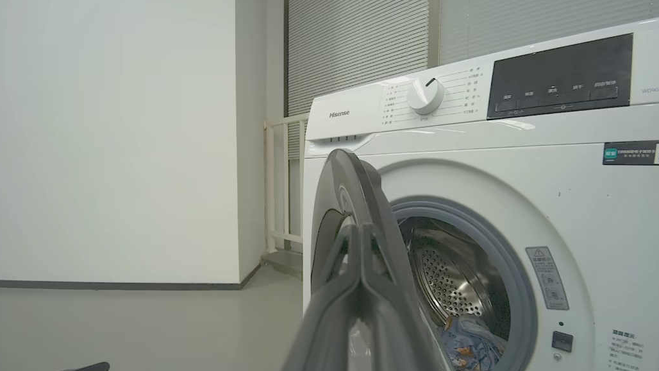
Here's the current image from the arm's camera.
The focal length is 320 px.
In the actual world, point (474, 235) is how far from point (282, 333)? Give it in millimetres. roughly 1035 millimetres
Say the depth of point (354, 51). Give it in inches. roughly 63.5 inches
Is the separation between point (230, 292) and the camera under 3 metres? yep
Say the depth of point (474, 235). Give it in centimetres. roughly 41.2 centimetres
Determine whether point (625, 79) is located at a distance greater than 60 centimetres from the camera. nope
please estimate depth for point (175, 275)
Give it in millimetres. roughly 1766 millimetres
